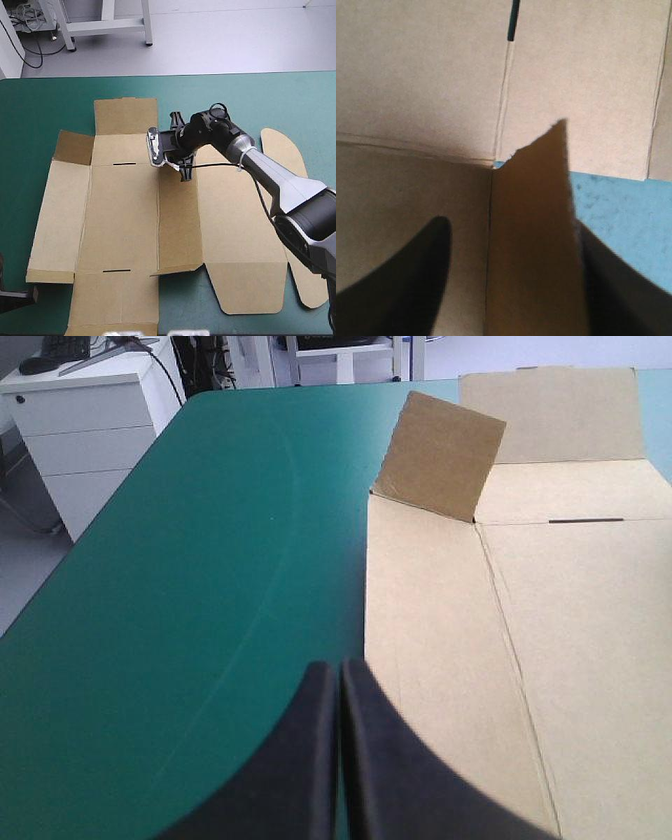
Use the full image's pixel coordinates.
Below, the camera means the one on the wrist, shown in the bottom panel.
To line up with the box seen at (567, 609), the gripper must shift right.
The forward distance from the fingertips along the gripper's axis to the box seen at (567, 609) is 224mm.
